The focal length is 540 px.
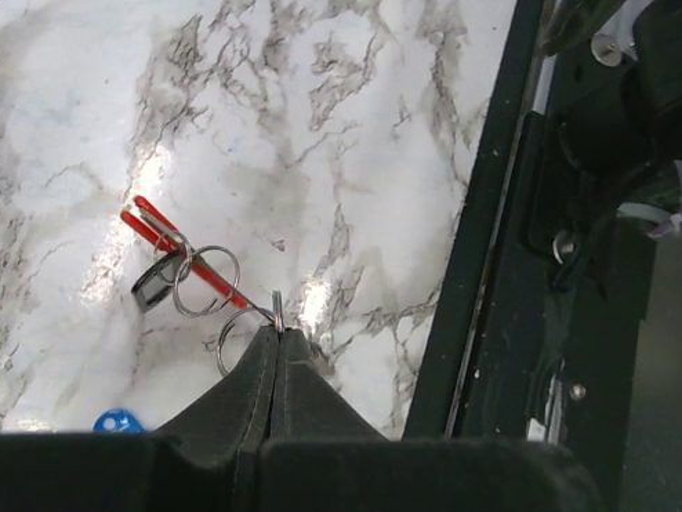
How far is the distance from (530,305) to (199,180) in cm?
23.4

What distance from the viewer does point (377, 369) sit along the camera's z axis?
32.4cm

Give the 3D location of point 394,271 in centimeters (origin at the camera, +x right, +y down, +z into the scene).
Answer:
(3.3, 1.0, 34.4)

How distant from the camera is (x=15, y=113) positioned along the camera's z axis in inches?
11.10

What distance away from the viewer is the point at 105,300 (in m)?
0.28

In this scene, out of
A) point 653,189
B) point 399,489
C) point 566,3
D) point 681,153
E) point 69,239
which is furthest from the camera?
point 653,189

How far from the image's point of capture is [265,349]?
0.12 meters

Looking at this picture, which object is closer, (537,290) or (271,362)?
(271,362)

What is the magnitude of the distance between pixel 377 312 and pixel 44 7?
0.26 metres

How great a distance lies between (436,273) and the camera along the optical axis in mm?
355

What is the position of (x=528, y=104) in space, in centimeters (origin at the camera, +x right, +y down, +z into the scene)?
(14.1, -11.5, 42.2)

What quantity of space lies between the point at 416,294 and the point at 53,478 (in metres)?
0.32

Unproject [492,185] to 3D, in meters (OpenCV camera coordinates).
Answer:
(0.106, -0.050, 0.392)

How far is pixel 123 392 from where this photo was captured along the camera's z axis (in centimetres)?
26.9

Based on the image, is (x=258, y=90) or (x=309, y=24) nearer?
(x=258, y=90)

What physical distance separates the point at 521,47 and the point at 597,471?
1.033 feet

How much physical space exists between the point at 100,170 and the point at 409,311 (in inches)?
7.87

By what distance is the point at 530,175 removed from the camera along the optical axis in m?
0.40

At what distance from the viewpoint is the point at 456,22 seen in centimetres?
41.3

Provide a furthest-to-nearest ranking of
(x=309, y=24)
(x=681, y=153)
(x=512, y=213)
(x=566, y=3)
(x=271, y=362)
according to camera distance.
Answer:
(x=512, y=213) > (x=309, y=24) > (x=681, y=153) > (x=271, y=362) > (x=566, y=3)

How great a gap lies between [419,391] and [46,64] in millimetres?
289

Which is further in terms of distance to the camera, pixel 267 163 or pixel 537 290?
pixel 537 290

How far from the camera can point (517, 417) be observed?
352 millimetres
